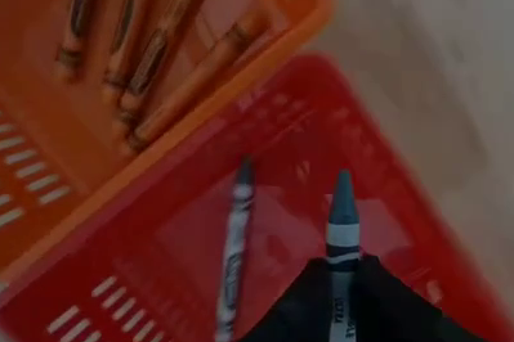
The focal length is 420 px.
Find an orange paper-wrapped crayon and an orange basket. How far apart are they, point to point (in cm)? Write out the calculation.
Orange paper-wrapped crayon: at (247, 30), depth ≈ 16.2 cm
Orange basket: at (4, 160), depth ≈ 17.2 cm
Difference in the image plane ≈ 11.4 cm
Depth difference = 17.2 − 16.2 = 1.0 cm
Straight-line distance = √(difference in the image plane² + depth difference²) = √(11.4² + 1.0²) = 11.4 cm
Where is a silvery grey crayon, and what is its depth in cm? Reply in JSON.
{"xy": [244, 184], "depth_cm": 17.5}
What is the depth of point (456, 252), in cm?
17.8
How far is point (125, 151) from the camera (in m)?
0.183
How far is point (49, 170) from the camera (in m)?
0.185
